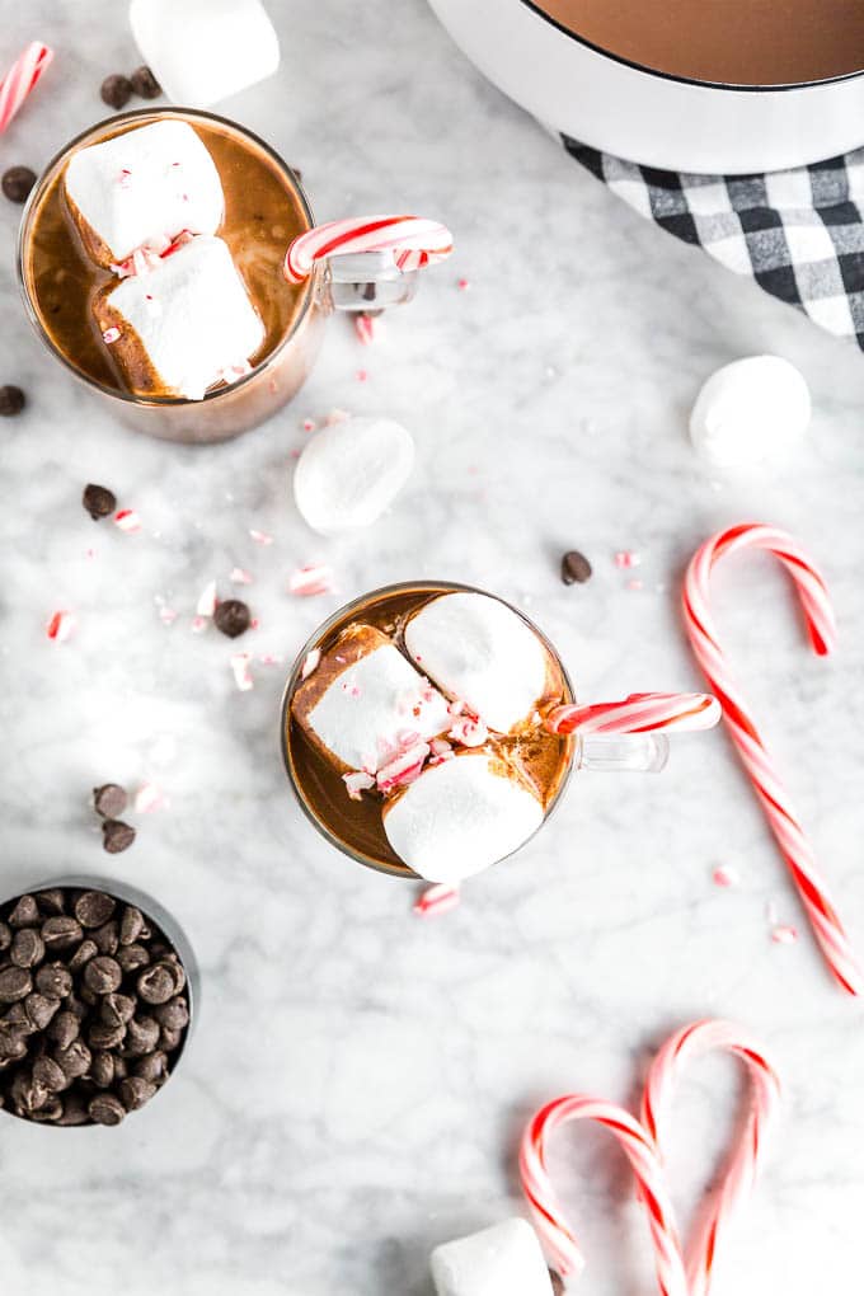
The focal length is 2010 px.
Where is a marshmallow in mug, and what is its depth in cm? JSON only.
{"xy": [182, 322], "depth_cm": 55.3}
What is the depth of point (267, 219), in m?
0.581
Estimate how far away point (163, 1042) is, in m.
0.595
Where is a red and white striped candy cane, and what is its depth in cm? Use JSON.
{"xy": [638, 714], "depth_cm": 54.6}
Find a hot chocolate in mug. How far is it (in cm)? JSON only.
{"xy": [452, 728], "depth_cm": 56.2}
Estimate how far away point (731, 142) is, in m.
0.562
